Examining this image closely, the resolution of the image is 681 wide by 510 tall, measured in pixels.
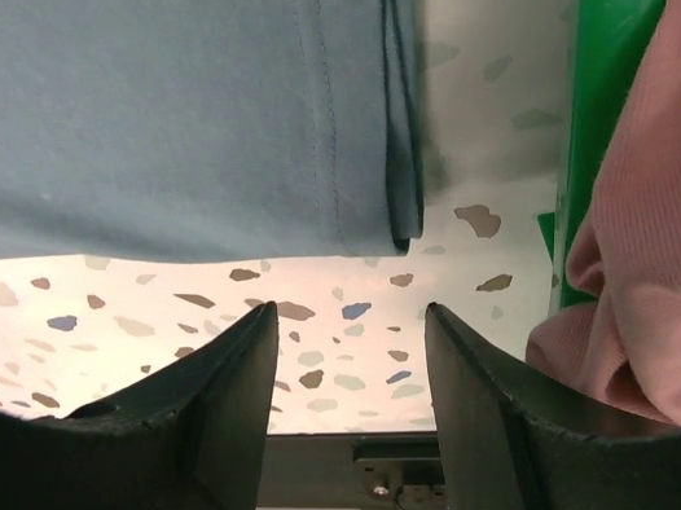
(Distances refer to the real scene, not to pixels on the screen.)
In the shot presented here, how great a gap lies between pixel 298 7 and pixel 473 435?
11.5 cm

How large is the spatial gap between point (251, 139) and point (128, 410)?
0.12 meters

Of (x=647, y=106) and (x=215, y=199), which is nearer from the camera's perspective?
(x=647, y=106)

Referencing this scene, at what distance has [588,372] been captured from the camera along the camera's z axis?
9.7 centimetres

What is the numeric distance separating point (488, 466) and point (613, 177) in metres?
0.05

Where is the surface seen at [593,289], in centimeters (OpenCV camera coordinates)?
(4.9, 0.7, 9.7)

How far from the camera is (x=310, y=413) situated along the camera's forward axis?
0.30 meters

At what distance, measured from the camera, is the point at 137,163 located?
180 mm

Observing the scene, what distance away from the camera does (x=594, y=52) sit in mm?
76

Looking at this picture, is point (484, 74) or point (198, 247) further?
point (198, 247)

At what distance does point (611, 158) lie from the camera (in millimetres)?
77

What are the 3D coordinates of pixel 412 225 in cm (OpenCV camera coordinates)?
(2.5, -1.0, 17.9)

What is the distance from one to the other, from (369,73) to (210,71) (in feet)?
0.16

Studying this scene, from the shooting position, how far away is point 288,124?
163mm

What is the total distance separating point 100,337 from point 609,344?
0.24 metres

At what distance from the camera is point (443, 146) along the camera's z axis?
0.16 metres

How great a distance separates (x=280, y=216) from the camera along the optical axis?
19.1 centimetres

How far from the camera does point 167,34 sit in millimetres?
146

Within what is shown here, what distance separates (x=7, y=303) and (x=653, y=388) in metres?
0.27

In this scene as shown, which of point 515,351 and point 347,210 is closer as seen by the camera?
point 347,210

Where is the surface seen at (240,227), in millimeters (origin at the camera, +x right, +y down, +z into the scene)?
(-38, -11, 197)

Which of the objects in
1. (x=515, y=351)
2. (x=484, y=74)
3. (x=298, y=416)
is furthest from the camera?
(x=298, y=416)

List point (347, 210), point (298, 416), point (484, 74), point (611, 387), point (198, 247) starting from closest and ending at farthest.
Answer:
point (611, 387)
point (484, 74)
point (347, 210)
point (198, 247)
point (298, 416)
